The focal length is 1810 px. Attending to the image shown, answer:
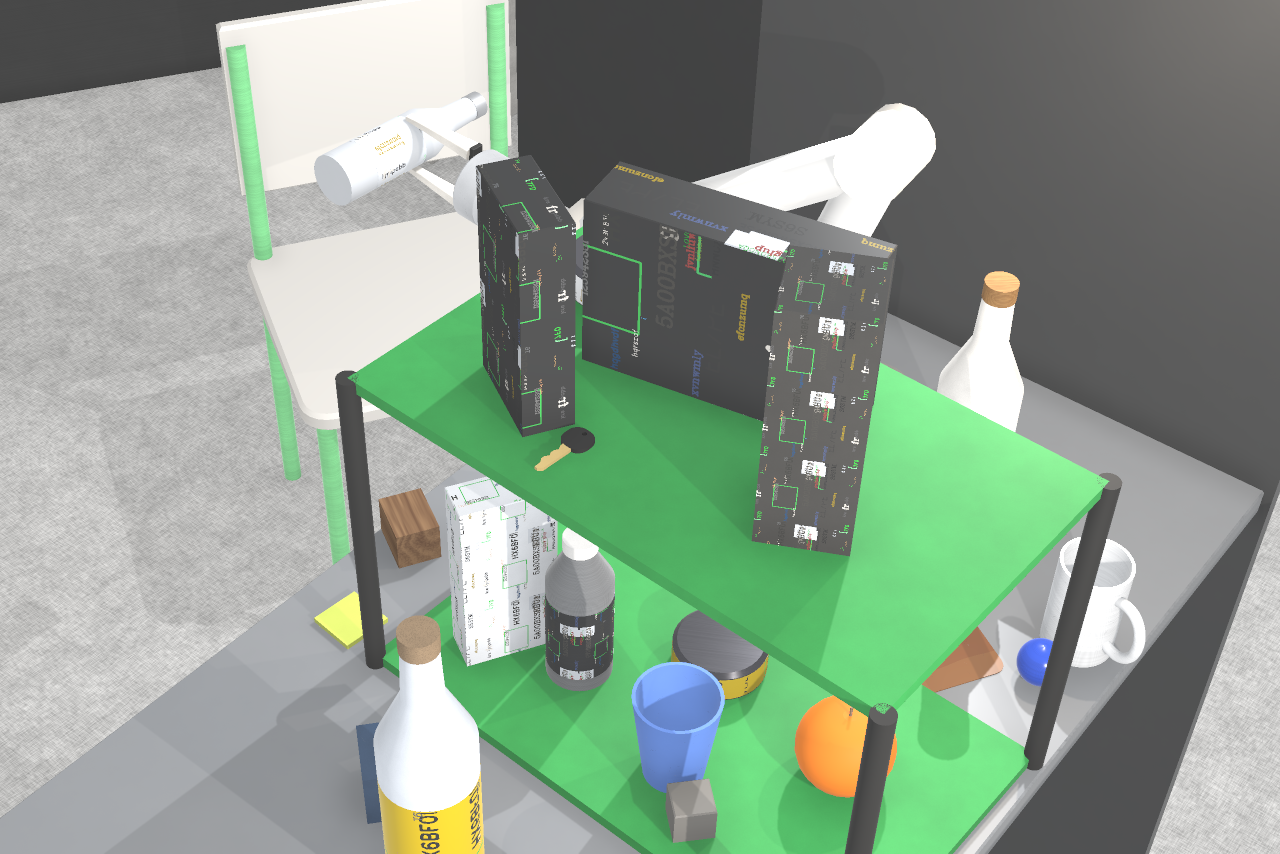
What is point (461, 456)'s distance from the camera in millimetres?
1338

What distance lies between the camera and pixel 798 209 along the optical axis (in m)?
2.014

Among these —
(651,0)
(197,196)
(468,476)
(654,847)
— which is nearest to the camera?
(654,847)

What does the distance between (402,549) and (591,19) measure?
4.168ft

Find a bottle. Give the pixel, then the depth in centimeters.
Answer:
[389,150], 201.0 centimeters

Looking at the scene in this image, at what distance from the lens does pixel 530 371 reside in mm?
1305

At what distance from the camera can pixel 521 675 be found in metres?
1.586

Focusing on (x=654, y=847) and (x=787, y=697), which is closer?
(x=654, y=847)

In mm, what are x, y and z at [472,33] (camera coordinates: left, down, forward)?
(246, -577, 2655)

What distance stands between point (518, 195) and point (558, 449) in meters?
0.194

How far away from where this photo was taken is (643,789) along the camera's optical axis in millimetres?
1497

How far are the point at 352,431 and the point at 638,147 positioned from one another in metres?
1.461

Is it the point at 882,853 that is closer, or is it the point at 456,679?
the point at 882,853

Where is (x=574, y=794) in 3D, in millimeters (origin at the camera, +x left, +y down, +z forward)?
(54, 303, 1492)

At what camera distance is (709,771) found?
4.965 feet

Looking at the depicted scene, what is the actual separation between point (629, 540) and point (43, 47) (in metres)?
3.035

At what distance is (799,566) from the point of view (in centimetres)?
125.3

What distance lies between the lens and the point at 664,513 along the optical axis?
1.289 metres
